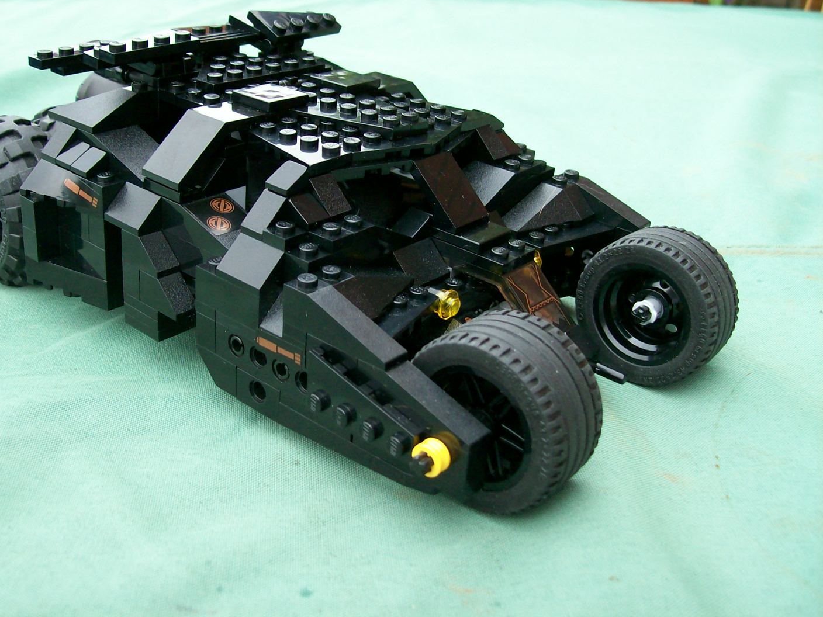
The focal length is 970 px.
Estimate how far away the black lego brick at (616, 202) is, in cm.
30.2
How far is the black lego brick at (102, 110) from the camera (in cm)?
30.3
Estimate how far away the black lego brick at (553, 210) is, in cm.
29.3
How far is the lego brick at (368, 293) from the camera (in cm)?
23.9
